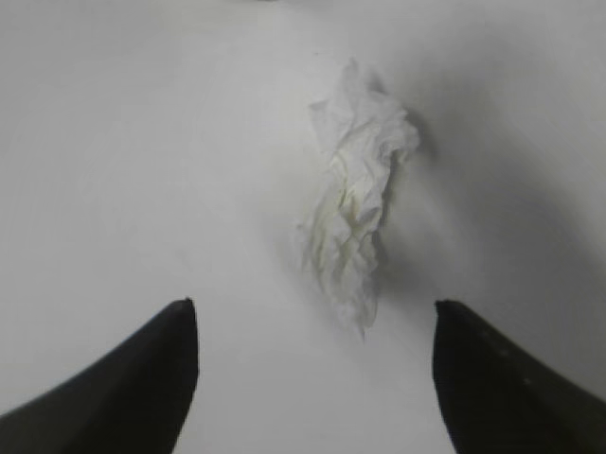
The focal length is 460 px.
[request] The point at [74, 440] — depth?
[A] 6 cm
[B] 3 cm
[C] 22 cm
[D] 12 cm
[reply] A
[request] Say which is nearer to the lens: the point at [61, 235] or the point at [549, 245].
[A] the point at [61, 235]
[B] the point at [549, 245]
[reply] B
[request] Could you check if the point at [518, 194] is closer to the camera than 8 cm?
[A] Yes
[B] No
[reply] B
[request] What's the distance to the point at [354, 287] from the camera position?
[A] 20 cm
[B] 11 cm
[C] 6 cm
[reply] A
[request] What's the z-distance of the point at [14, 173] from the camera?
[A] 8 cm
[B] 23 cm
[C] 4 cm
[D] 13 cm
[reply] B
[request] Checking: how far is the point at [68, 249] from my camera right now?
[A] 23 cm
[B] 48 cm
[C] 11 cm
[reply] A
